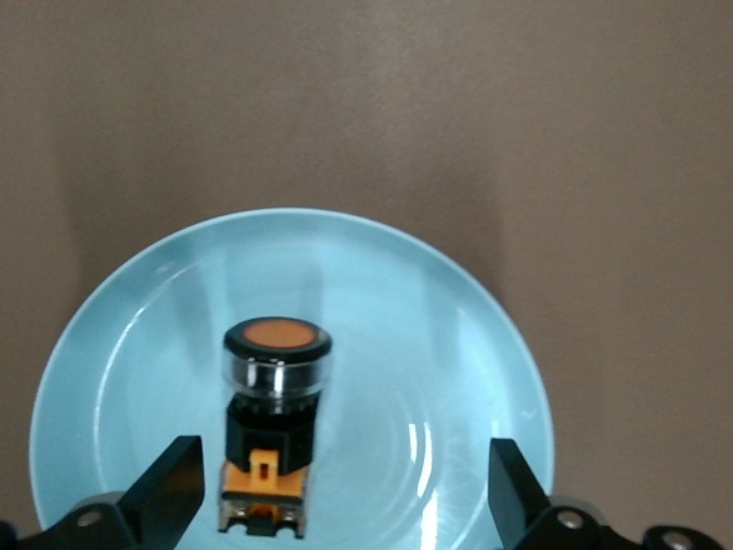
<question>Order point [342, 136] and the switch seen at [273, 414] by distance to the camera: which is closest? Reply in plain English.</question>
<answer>Going with the switch seen at [273, 414].</answer>
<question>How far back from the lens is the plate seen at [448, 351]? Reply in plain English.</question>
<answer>Roughly 0.184 m from the viewpoint.</answer>
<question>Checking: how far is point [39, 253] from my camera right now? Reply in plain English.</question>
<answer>Around 0.182 m.</answer>
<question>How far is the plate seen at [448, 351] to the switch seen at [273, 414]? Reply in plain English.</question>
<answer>About 0.070 m.</answer>
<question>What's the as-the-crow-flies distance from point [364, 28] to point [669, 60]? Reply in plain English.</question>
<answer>Best guess: 0.114 m.</answer>
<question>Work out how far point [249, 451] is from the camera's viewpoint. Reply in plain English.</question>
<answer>Depth: 0.152 m.</answer>
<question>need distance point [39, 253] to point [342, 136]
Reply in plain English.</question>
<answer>About 0.121 m, straight-line.</answer>
